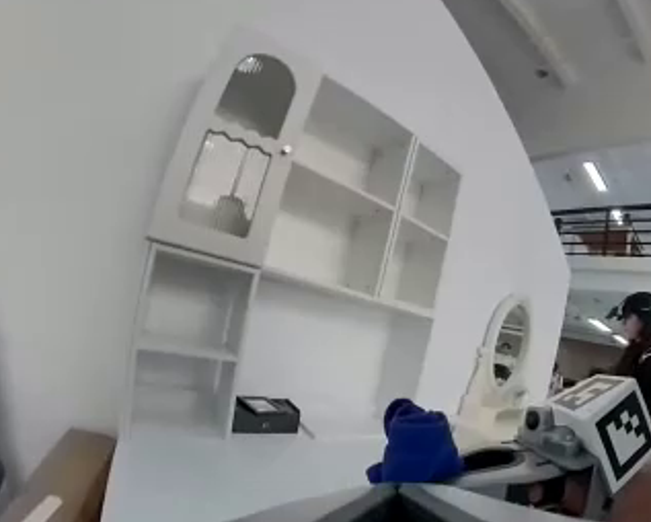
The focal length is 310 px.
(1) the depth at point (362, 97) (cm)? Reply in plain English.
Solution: The estimated depth of point (362, 97) from the camera is 101.9 centimeters.
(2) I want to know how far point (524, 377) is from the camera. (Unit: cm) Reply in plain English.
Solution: In camera coordinates, point (524, 377) has a depth of 189.5 centimeters.
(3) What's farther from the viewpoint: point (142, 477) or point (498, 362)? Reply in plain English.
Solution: Given point (142, 477) and point (498, 362), the farther one from the lens is point (498, 362).
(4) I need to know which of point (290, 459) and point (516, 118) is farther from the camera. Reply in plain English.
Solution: Between point (290, 459) and point (516, 118), the object deeper in the scene is point (516, 118).
